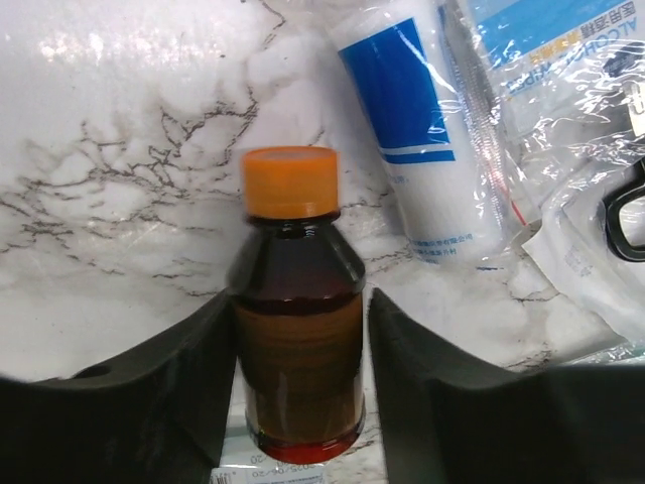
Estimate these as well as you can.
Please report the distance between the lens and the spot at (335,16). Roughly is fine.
around 5 inches

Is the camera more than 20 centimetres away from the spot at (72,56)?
no

